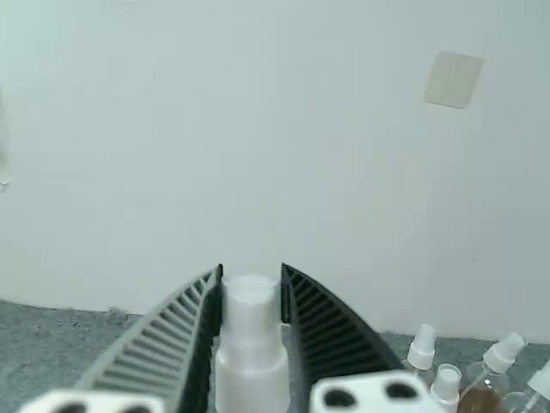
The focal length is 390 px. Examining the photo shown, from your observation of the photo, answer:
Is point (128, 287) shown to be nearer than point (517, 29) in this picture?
No

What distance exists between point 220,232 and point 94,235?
189mm

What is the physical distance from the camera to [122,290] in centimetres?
62.1

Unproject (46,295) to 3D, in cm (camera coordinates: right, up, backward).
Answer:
(-36.5, -13.8, -62.6)

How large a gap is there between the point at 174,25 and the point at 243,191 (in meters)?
0.23

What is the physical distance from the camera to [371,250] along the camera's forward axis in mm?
582

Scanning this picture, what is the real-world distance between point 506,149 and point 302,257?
314mm

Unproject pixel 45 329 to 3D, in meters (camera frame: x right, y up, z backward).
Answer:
(-0.293, -0.155, -0.500)

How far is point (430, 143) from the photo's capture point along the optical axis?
0.52 metres

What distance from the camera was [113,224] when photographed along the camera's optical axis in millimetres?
575

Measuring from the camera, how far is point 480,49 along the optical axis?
0.47 m

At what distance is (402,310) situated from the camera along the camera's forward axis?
623 mm

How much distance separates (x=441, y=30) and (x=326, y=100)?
0.505ft

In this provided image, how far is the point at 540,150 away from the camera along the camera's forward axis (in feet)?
1.69

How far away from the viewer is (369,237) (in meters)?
0.57

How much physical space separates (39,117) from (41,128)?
0.049 ft

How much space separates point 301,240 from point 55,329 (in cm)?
34.9

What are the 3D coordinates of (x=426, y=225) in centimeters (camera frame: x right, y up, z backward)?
(22.1, -2.3, -56.2)

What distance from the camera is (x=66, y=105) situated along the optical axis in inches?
20.00
